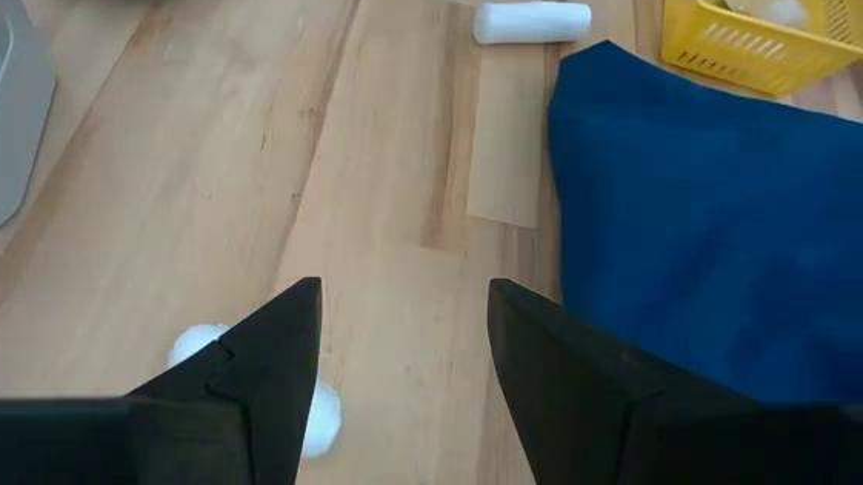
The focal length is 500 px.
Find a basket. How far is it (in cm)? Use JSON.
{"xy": [759, 54], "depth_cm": 31.9}
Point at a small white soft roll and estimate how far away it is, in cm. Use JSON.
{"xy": [516, 22], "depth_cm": 33.2}
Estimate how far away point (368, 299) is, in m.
0.254
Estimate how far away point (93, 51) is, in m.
0.314
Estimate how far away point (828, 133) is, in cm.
26.6
